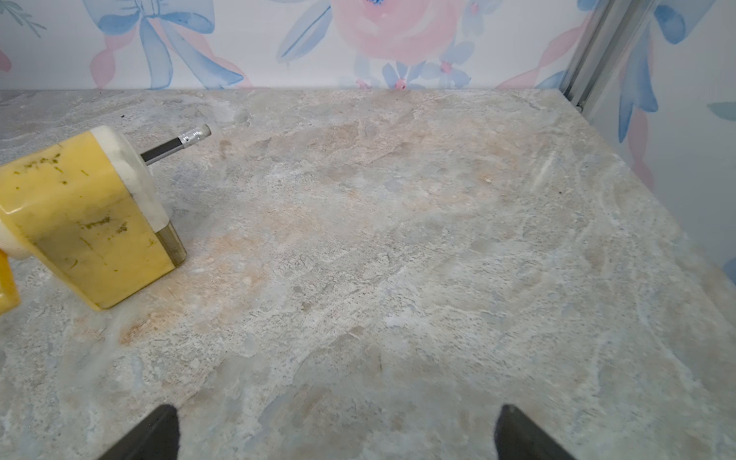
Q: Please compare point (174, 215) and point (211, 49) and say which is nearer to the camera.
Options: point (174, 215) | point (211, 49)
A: point (174, 215)
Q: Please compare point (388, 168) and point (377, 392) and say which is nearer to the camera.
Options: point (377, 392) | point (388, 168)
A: point (377, 392)
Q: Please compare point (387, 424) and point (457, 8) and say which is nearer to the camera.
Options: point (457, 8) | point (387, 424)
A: point (387, 424)
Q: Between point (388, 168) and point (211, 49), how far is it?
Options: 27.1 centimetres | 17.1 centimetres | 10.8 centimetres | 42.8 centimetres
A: 27.1 centimetres
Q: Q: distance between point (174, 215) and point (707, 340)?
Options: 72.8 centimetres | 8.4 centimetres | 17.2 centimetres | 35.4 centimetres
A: 35.4 centimetres
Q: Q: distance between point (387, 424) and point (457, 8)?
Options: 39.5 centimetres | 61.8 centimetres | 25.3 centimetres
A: 39.5 centimetres
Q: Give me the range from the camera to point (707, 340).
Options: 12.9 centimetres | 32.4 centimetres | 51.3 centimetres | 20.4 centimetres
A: 20.4 centimetres
